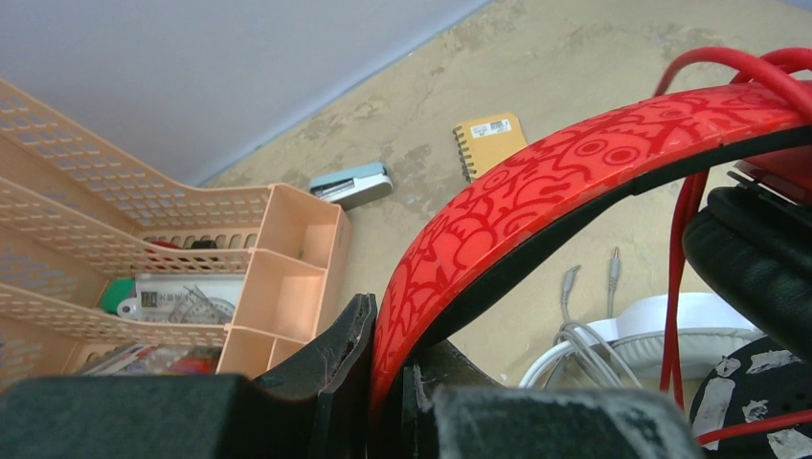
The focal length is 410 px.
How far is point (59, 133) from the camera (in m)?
0.403
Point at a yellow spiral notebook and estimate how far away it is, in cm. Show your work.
Position in the image: (488, 136)
Edge pixels: (459, 154), (521, 131)
Apparent size = sqrt((521 - 459)^2 + (154 - 131)^2) = 66 px
Physical size: about 8.5 cm
Depth = focal length * physical size / apparent size = 410 * 8.5 / 66 = 52.8 cm
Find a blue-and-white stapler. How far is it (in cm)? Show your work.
Position in the image: (350, 186)
Edge pixels: (346, 169), (356, 207)
Apparent size = sqrt((356 - 346)^2 + (207 - 169)^2) = 39 px
Physical size: about 5.0 cm
Depth = focal length * physical size / apparent size = 410 * 5.0 / 39 = 52.6 cm
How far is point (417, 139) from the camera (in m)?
0.566
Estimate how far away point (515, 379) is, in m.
0.388
